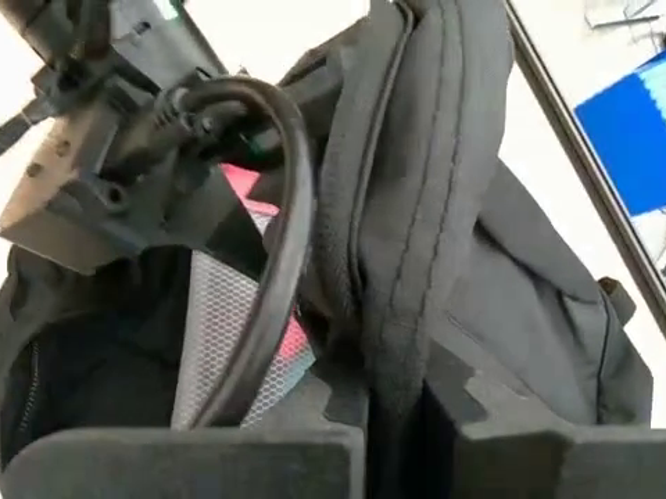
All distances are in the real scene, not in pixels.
[request] How far is it from the spot at column 654, row 75 over to the spot at column 447, row 226?
[reply] about 63.3 inches
[request] How far is it from the spot at column 83, row 173 over to the spot at column 565, row 179?
[reply] about 20.4 inches
[request] How far is it from the spot at column 60, row 239 over to the spot at column 100, row 164?
[reply] about 1.2 inches
[request] Along the viewing direction, how far away is the spot at column 83, row 173?
[reply] about 5.2 inches
[request] Could you estimate how far the spot at column 60, row 239 is from the camera?
[reply] about 5.7 inches
[request] In terms of distance from the camera, does the spot at column 633, row 246 exceed the spot at column 447, row 226? Write 1 for yes and 0 for no.
[reply] 1
[request] Find the distance between the spot at column 565, row 179 and the camera.
[reply] about 20.4 inches
[request] Checking: how far is the spot at column 100, row 164 from my camera right now?
[reply] about 5.4 inches
